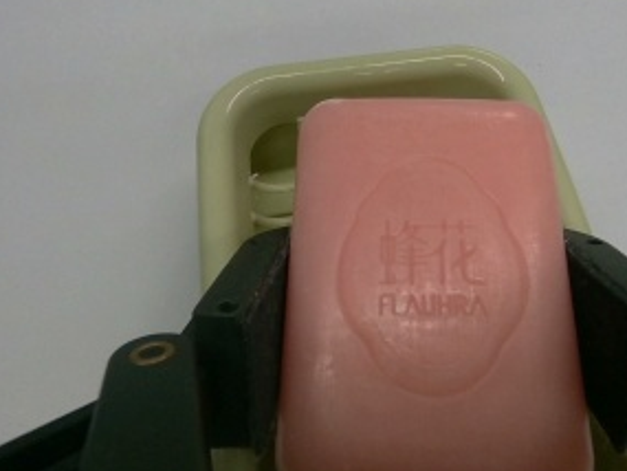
The camera's distance to point (x=493, y=342) comes out to 6.9 centimetres.
Looking at the pink soap bar at pixel (x=430, y=302) and the pale green soap dish at pixel (x=234, y=126), what sits nearer the lens is the pink soap bar.
The straight-line distance between point (x=16, y=67) and point (x=493, y=342) is 17.4 centimetres.
The camera sees point (x=304, y=346) at a depth of 7.3 centimetres.
The nearer to the camera, of point (x=16, y=67) and point (x=414, y=408), is point (x=414, y=408).
The segment joining point (x=454, y=210) and the pink soap bar at pixel (x=430, y=302) has a length of 1.6 centimetres.
The distance from the camera to point (x=42, y=216) is 14.6 centimetres.
Measured from the camera, the closer of point (x=95, y=166) and point (x=454, y=210) is point (x=454, y=210).
